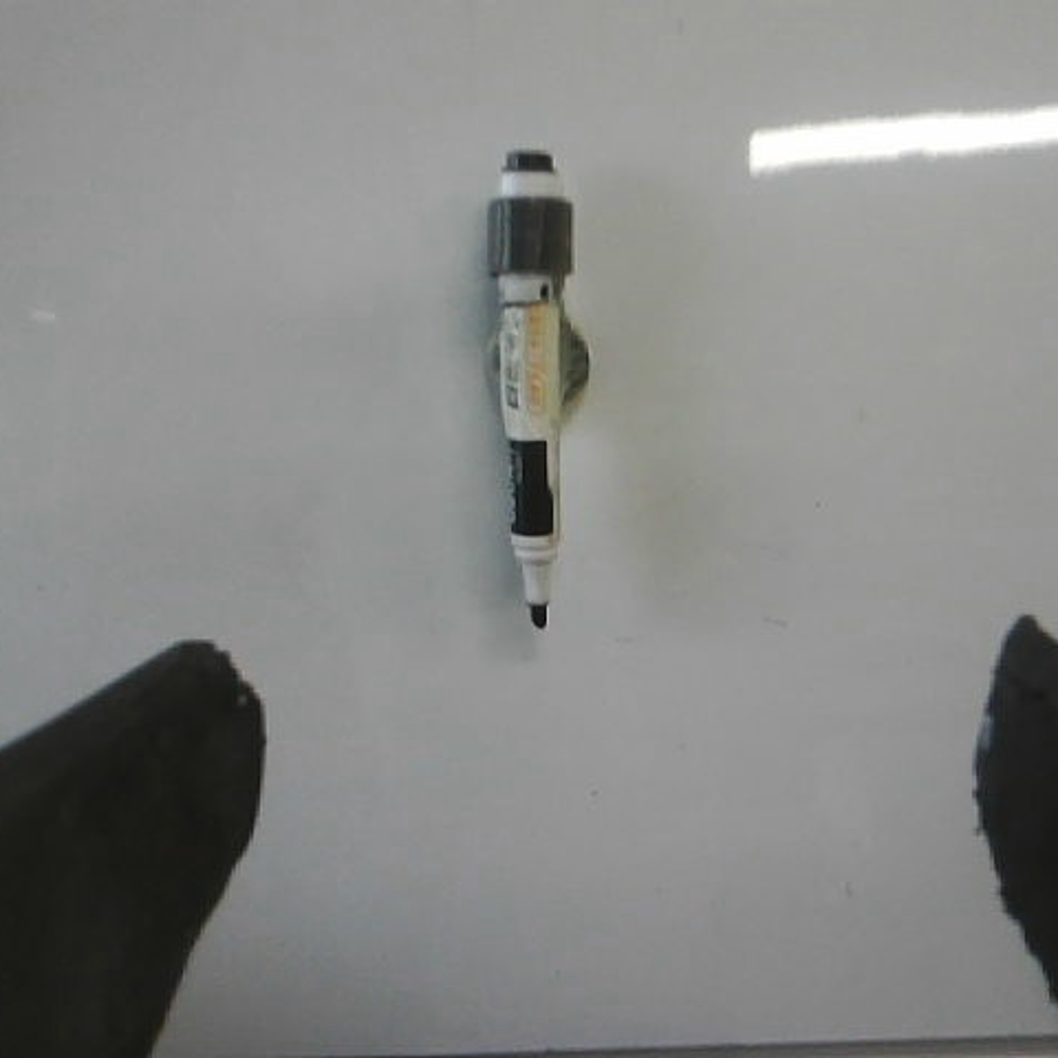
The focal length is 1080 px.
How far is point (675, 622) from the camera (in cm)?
34.6
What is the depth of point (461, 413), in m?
0.33
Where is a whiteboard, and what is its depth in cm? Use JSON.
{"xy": [911, 402], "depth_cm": 32.7}
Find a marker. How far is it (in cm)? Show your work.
Pixel: (543, 358)
Edge pixels: (522, 150), (559, 552)
Span in pixels = √((559 − 522)² + (552 − 150)²) = 404 px
True span ≈ 10.6 cm
Distance from the camera = focal length × true span ÷ span in pixels = 1080 × 10.6 ÷ 404 = 28.3 cm
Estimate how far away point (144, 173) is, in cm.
32.3
